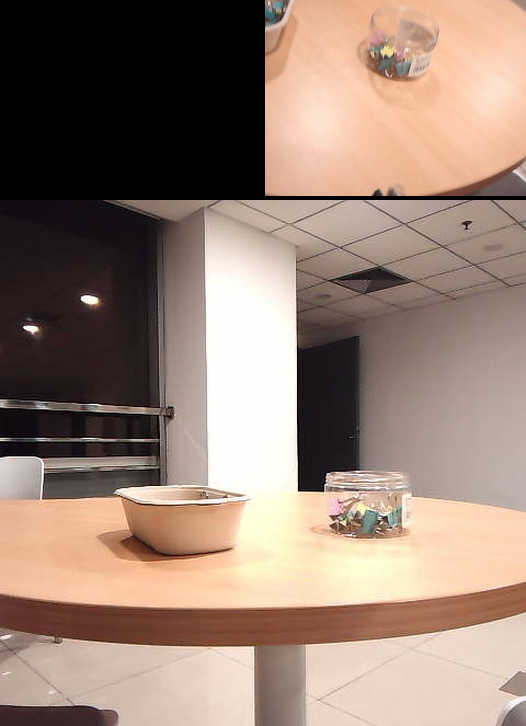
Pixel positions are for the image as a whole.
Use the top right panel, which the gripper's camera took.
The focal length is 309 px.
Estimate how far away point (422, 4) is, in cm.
65.3
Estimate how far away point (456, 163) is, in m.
0.350
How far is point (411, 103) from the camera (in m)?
0.411
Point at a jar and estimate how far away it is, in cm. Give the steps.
Pixel: (403, 44)
Edges: (369, 35), (433, 51)
Span in pixels = √((433 - 369)² + (51 - 35)²) = 66 px
True span ≈ 9.2 cm
Distance = focal length · true span / span in pixels = 309 · 9.2 / 66 = 43.1 cm
